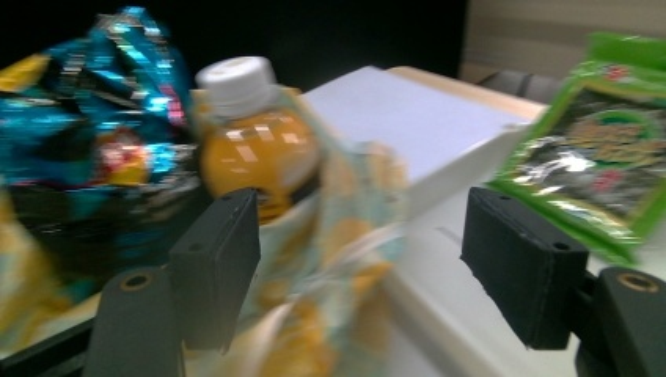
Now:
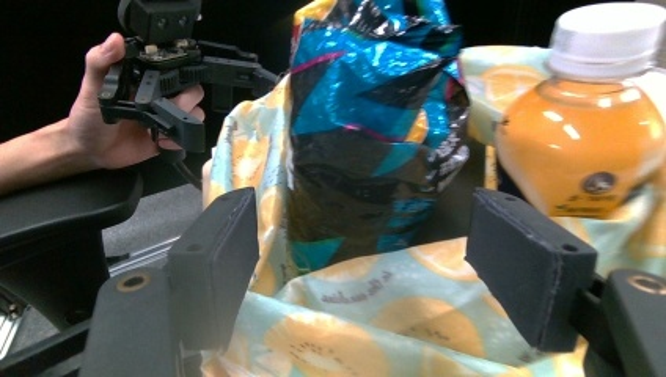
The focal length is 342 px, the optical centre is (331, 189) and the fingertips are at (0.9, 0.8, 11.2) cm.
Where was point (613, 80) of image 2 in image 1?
[256, 112]
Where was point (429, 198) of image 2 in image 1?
[158, 228]
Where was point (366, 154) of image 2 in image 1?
[56, 204]
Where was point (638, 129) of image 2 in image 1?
[282, 146]
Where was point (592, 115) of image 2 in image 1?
[251, 142]
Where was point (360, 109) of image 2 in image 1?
[34, 167]
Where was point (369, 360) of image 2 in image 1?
out of view
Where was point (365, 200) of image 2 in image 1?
[91, 241]
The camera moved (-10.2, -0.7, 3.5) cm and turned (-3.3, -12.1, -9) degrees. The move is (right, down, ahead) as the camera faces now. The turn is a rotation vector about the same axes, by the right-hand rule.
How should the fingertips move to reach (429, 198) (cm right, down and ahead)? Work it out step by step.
In image 1: (158, 228)
Lens distortion: small
Corrected for the turn = (158, 228) rotated by (3.3, 12.1, 9) degrees = (239, 186)
Shift in x = 239 - 429 = -190 px
Pixels from centre = 239 - 331 = -92 px
Depth = (focal length * move right - pixels from centre * move ahead) / shift = (342 * (-10.2) - (-92) * 3.5) / (-190) = (-3488.4 - (-322)) / (-190) = -3166.4 / (-190) = 16.7 cm
Right of the camera = (x - centre x) * depth / focal length = (429 - 331) * 16.7 / 342 = 4.8 cm
Down from the camera = (y - centre y) * depth / focal length = (198 - 189) * 16.7 / 342 = 0.4 cm
From the fingertips = (right, down, depth) - fingertips = (4.8, 0.4, 16.7) - (0.9, 0.8, 11.2) = (3.9, -0.4, 5.5) cm
Between the fingers? no
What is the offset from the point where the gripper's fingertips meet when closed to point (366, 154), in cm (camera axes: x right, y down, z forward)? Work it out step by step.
In image 1: (56, 204)
Lens distortion: small
Corrected for the turn = (56, 204) rotated by (3.3, 12.1, 9) degrees = (161, 151)
Shift in x = 161 - 366 = -205 px
Pixels from centre = 161 - 331 = -170 px
Depth = (focal length * move right - pixels from centre * move ahead) / shift = (342 * (-10.2) - (-170) * 3.5) / (-205) = (-3488.4 - (-595)) / (-205) = -2893.4 / (-205) = 14.1 cm
Right of the camera = (x - centre x) * depth / focal length = (366 - 331) * 14.1 / 342 = 1.4 cm
Down from the camera = (y - centre y) * depth / focal length = (154 - 189) * 14.1 / 342 = -1.4 cm
From the fingertips = (right, down, depth) - fingertips = (1.4, -1.4, 14.1) - (0.9, 0.8, 11.2) = (0.5, -2.2, 2.9) cm
Between the fingers? no
